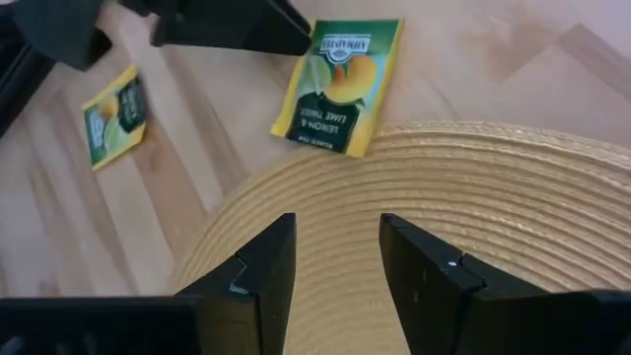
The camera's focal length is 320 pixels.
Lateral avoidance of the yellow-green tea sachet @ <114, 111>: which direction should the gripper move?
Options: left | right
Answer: right
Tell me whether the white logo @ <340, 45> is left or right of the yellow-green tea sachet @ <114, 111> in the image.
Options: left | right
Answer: right
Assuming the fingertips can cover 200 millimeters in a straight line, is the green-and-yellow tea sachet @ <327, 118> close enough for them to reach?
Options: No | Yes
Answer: Yes
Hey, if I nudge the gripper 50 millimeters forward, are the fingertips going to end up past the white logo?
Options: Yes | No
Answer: No
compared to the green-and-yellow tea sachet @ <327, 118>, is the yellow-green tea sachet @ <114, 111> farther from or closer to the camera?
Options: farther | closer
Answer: farther
